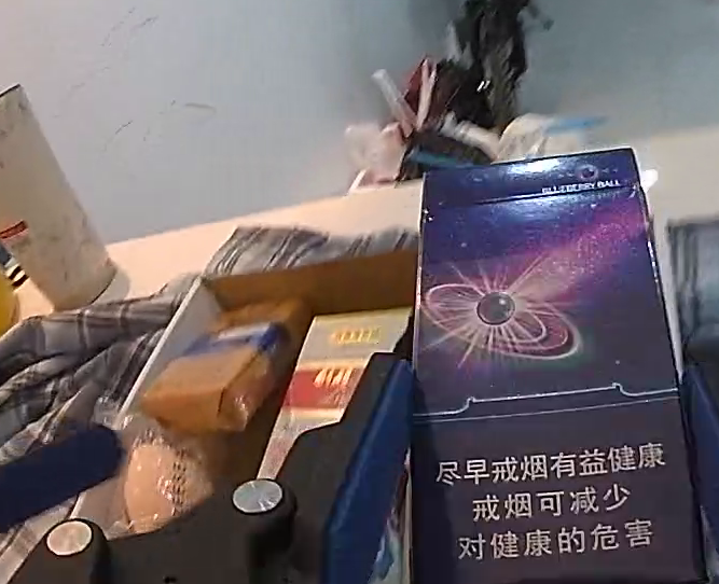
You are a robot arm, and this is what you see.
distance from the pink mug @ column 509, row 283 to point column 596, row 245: not in the image
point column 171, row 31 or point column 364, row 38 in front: point column 171, row 31
